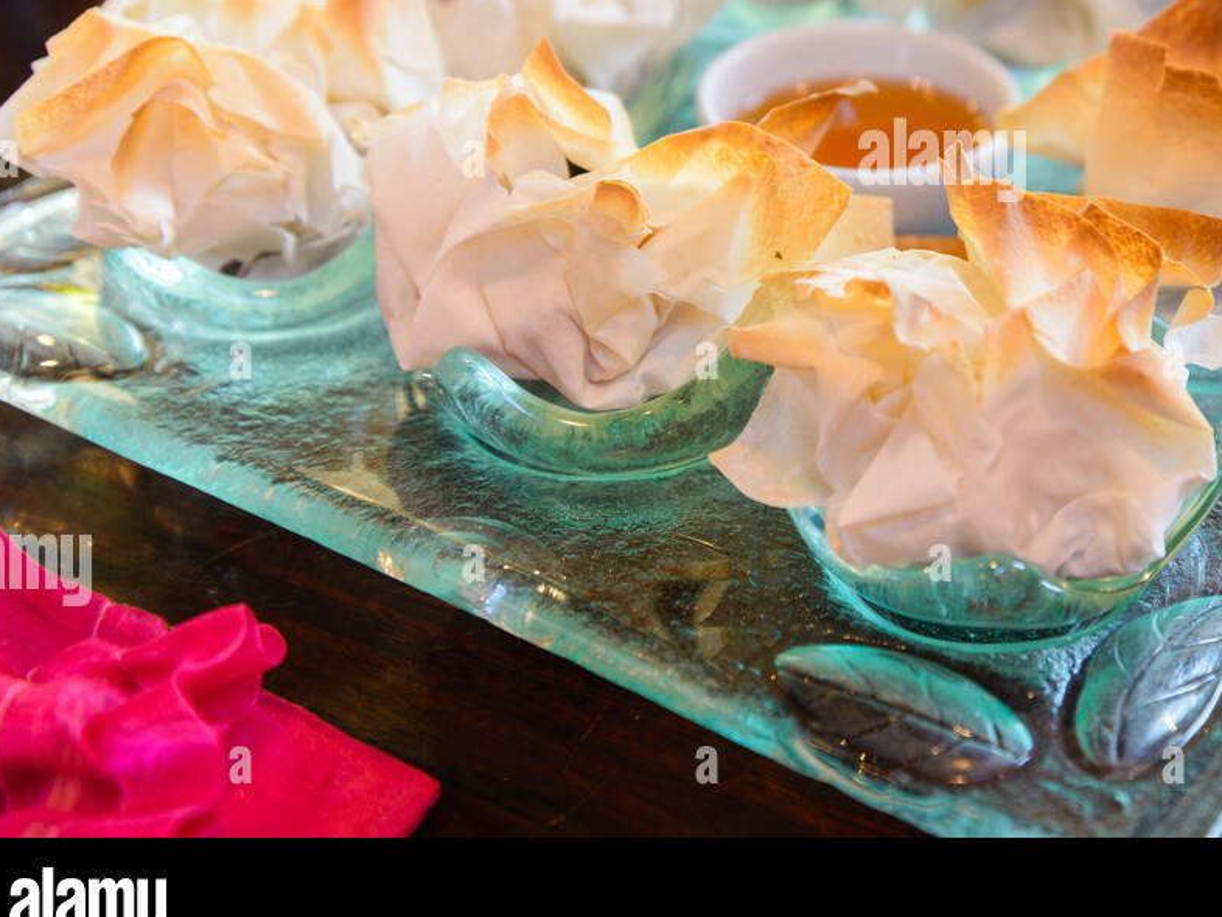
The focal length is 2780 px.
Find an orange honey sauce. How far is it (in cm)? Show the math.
Pixel: (886, 122)
Edges: (740, 114), (989, 128)
Size in pixels = sqrt((989 - 740)^2 + (128 - 114)^2) = 249 px
Actual size: about 4.9 cm
Depth = focal length * actual size / size in pixels = 2780 * 4.9 / 249 = 54.7 cm
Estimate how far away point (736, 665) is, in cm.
43.4
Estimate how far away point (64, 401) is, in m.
0.48
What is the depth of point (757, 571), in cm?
45.1
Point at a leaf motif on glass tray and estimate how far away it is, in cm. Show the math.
Pixel: (904, 712)
Edges: (775, 665), (1031, 756)
Size in pixels = sqrt((1031 - 775)^2 + (756 - 665)^2) = 272 px
Actual size: about 4.2 cm
Depth = focal length * actual size / size in pixels = 2780 * 4.2 / 272 = 42.9 cm
